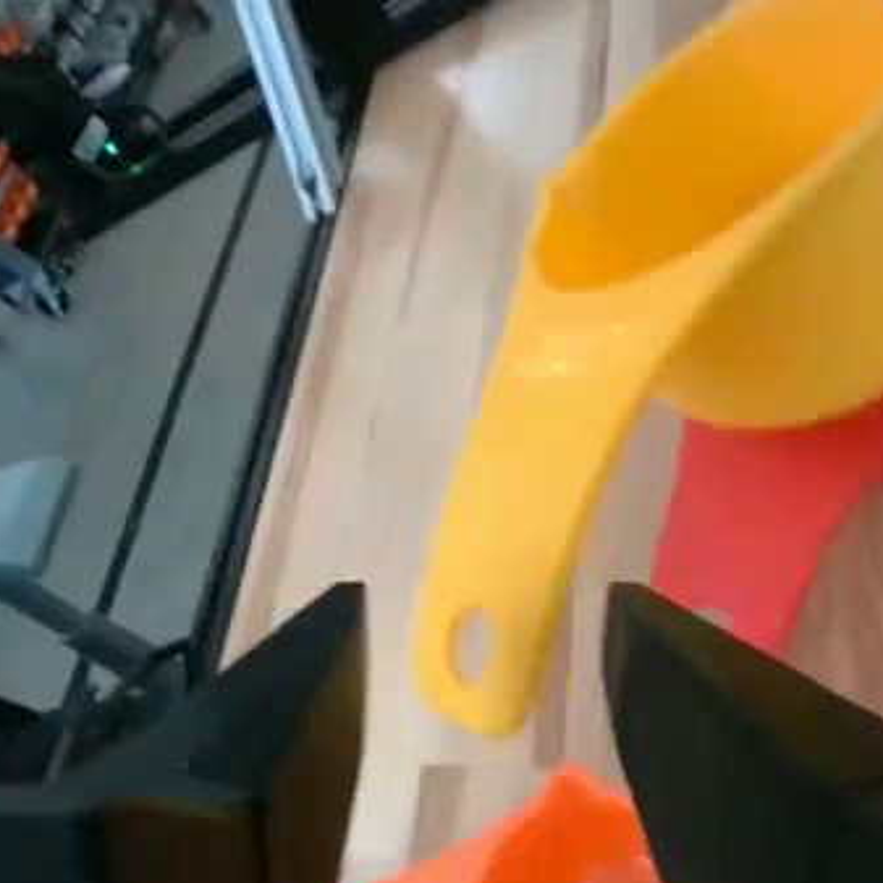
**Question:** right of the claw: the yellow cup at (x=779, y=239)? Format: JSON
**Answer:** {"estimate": true}

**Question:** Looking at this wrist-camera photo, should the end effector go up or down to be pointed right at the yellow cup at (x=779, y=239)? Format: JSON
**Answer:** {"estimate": "up"}

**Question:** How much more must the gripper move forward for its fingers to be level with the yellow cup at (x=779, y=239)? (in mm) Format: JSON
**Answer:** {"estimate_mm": 23}

